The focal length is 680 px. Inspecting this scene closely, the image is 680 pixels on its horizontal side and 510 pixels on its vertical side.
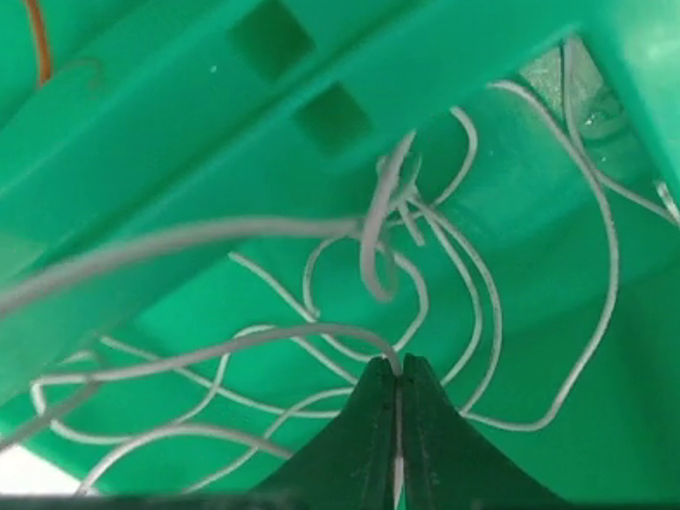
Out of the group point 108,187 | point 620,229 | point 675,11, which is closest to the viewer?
point 675,11

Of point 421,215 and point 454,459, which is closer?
point 454,459

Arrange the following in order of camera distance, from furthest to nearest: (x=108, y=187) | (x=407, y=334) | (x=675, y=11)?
(x=407, y=334)
(x=108, y=187)
(x=675, y=11)

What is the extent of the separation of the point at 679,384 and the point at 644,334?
18 millimetres

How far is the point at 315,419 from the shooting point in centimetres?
20.6

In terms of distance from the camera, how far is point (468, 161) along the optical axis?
15.3cm

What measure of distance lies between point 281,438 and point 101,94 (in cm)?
15.2

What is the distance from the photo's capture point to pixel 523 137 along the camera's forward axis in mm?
149

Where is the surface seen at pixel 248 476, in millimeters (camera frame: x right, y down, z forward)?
(-27, 66, 199)

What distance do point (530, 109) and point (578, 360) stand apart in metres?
0.07

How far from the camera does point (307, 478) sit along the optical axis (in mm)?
82

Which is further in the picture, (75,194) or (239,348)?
(239,348)

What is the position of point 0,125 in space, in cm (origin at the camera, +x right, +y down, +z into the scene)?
(-7.7, -2.9, 16.2)

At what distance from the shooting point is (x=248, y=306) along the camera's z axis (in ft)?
0.62

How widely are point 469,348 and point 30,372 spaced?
0.12 metres

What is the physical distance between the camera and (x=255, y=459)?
0.660 ft

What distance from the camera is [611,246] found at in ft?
0.53

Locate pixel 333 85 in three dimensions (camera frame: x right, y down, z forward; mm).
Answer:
(-1, -17, 69)

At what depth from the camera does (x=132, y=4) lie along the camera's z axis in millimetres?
142

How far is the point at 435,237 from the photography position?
0.17 meters

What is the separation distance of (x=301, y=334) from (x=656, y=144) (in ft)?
0.43

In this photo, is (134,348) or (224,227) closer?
(224,227)

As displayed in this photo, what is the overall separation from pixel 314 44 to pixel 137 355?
14.7cm
